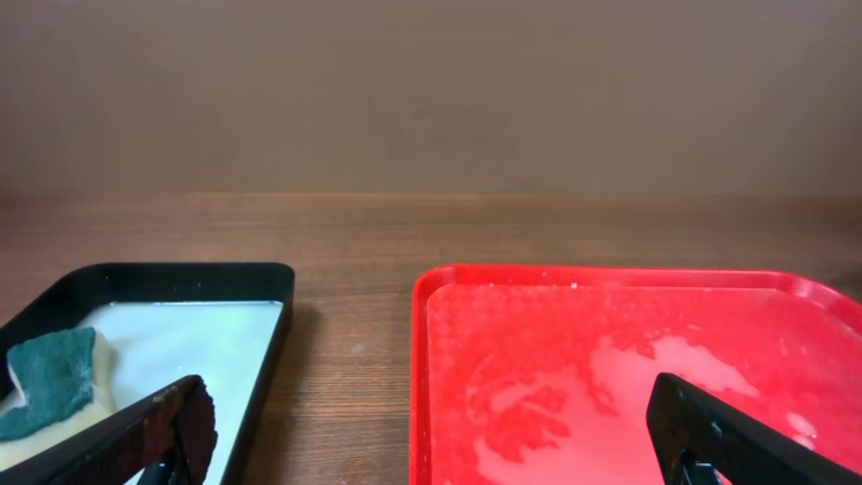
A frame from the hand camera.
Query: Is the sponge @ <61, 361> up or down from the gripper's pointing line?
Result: Down.
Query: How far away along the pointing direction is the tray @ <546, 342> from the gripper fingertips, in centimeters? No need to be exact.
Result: Around 22 centimeters.
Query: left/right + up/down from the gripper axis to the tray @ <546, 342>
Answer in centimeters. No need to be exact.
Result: 9 centimeters to the right, 16 centimeters down.
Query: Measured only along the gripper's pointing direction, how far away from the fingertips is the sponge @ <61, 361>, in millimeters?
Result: Around 152 millimeters.
